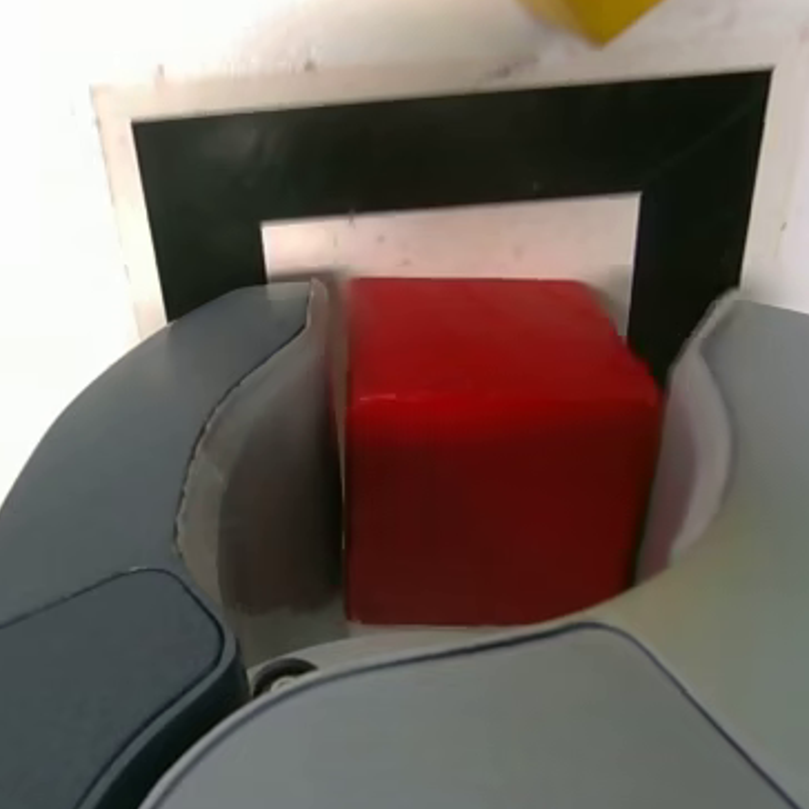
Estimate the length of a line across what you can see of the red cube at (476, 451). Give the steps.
Physical size ≈ 3.9 cm
Endpoints: (347, 451), (654, 451)
Size in pixels = 654 - 347 = 307 px
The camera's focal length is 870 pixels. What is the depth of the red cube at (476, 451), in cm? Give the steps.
Distance = focal length * physical size / size in pixels = 870 * 3.9 / 307 = 11.1 cm
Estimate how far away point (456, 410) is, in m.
0.110
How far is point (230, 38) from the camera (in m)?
0.128
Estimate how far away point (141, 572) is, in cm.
7.6
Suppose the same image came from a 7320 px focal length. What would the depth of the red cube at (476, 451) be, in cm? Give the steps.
Distance = focal length * physical size / size in pixels = 7320 * 3.9 / 307 = 93.0 cm
